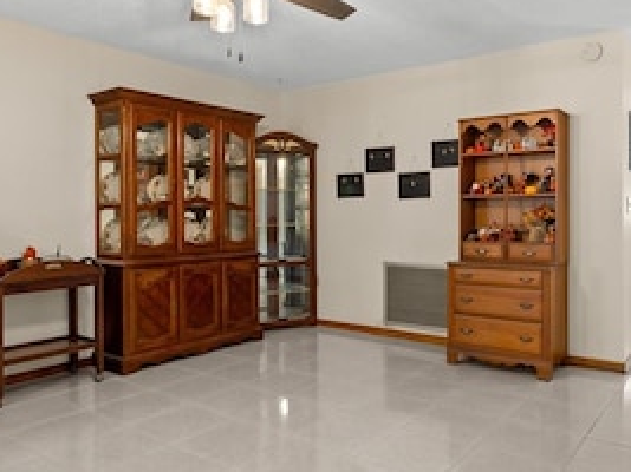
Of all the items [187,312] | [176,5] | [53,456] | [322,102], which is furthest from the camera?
[322,102]

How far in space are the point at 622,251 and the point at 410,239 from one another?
6.30ft

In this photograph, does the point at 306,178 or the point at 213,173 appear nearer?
the point at 213,173

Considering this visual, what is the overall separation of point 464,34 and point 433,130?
3.54 ft

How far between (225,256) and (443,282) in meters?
2.02

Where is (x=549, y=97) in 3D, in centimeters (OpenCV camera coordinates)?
(197, -115, 431)

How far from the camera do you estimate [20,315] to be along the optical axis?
4.22 metres

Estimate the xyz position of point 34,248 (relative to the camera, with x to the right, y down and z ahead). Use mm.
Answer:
(-1987, 83, 4181)

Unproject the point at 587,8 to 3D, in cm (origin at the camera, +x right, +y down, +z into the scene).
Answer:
(187, -156, 349)

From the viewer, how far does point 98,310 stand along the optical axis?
4244mm

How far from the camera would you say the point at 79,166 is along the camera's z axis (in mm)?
4575

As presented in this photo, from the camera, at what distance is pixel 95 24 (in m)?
4.19

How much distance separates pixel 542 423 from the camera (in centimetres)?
309

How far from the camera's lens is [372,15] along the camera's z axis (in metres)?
3.78

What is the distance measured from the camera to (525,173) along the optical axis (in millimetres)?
4442

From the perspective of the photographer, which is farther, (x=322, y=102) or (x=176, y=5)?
(x=322, y=102)

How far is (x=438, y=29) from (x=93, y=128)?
289cm

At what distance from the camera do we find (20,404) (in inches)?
148

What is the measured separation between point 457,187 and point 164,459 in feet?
10.8

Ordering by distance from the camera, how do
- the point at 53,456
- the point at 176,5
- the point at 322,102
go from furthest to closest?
the point at 322,102 > the point at 176,5 > the point at 53,456

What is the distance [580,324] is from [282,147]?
338 cm

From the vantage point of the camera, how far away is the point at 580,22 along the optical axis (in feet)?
12.4

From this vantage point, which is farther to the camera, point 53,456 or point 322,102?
point 322,102
